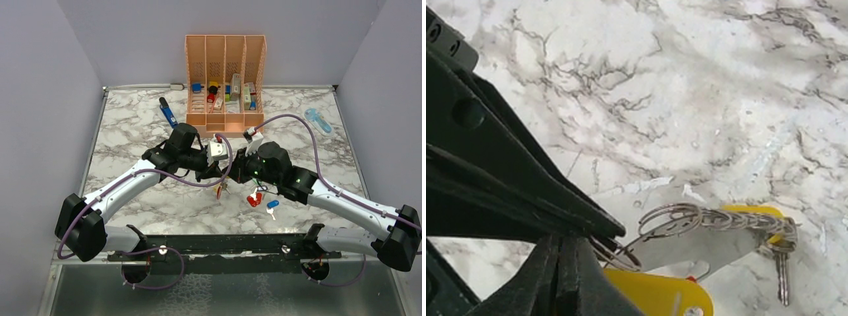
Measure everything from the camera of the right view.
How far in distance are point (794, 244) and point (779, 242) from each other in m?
0.013

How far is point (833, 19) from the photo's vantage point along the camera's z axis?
1.073 feet

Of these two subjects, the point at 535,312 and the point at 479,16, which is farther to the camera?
the point at 479,16

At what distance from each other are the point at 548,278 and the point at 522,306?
0.054 feet

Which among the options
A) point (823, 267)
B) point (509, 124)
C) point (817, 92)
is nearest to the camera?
point (509, 124)

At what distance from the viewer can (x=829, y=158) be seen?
1.016 ft

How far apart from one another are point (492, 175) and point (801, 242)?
8.87 inches

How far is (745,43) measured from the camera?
34.8 cm

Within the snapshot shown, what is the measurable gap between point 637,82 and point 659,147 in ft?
0.183

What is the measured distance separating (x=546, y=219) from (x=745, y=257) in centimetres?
19.7

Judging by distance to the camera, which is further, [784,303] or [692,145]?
[692,145]

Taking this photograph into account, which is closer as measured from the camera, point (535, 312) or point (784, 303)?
point (535, 312)

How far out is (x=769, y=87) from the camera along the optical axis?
1.098 feet

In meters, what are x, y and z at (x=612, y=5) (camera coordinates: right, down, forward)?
(-0.021, -0.121, 0.403)

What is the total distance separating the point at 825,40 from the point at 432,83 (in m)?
0.278

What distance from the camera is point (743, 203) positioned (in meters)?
0.325

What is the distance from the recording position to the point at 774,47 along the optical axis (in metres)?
0.339

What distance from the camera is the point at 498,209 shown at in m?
0.137

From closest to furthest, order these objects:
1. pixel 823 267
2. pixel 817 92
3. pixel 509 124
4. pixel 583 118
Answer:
pixel 509 124, pixel 823 267, pixel 817 92, pixel 583 118

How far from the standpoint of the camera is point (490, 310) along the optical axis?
0.086m

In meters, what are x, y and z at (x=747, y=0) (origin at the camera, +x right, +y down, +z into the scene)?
(0.075, -0.107, 0.354)

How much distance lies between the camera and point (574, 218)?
0.514ft

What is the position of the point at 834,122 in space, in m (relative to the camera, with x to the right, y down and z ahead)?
(0.118, -0.021, 0.313)
